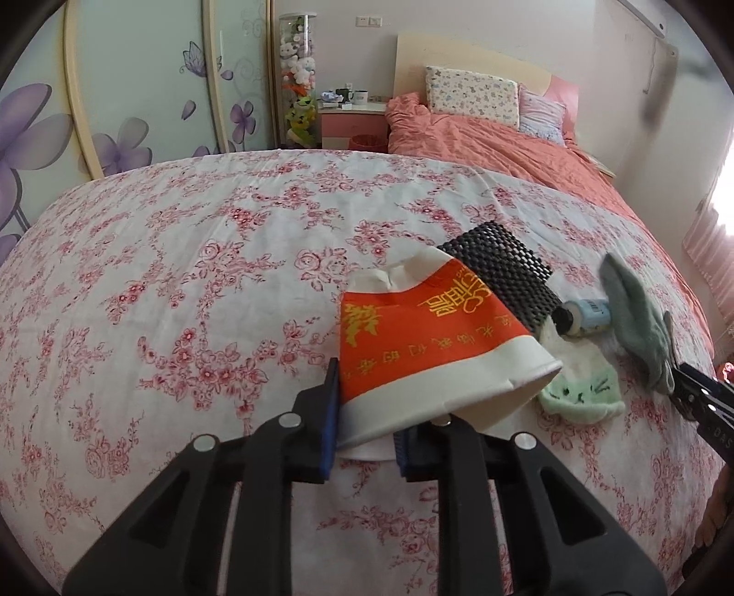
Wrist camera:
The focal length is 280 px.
Q1. Which of these is closer to the viewer: the spot at pixel <396, 227> or the spot at pixel <270, 344>?
A1. spot at pixel <270, 344>

Q2. How far away does the spot at pixel <474, 251> sit from the point where this was shot in m?
A2. 0.168

Q3. Estimate, in the real 3D scene, the distance from the spot at pixel <345, 331> to the spot at pixel <540, 385>. (Unit: m)
A3. 0.077

